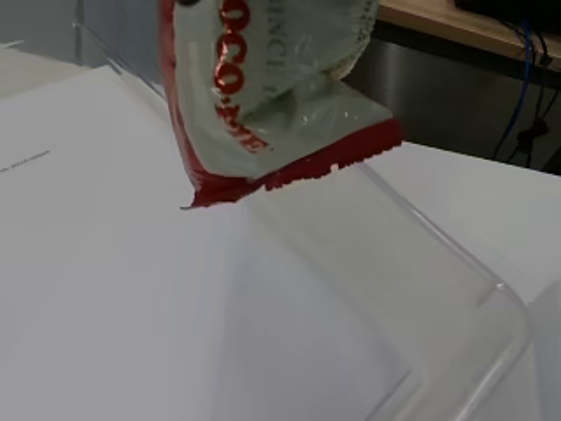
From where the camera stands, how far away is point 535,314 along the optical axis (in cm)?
50.5

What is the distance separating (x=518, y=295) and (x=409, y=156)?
0.632ft

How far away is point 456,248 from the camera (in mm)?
540

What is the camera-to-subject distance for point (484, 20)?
106.0 centimetres

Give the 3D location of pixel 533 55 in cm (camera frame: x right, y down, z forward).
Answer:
(47.8, -29.7, 102.4)

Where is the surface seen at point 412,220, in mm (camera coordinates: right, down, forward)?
(134, 10, 549)

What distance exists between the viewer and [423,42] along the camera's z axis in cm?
105.9

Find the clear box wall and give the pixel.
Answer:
(421, 264)

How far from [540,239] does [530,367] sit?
0.16 m

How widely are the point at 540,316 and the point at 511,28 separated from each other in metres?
0.75

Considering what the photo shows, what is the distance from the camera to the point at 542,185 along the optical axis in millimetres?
636

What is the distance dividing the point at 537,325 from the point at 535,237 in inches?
4.53

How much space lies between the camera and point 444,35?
40.76 inches

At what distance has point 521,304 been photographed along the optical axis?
513 millimetres

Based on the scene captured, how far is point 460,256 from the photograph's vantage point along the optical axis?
534mm
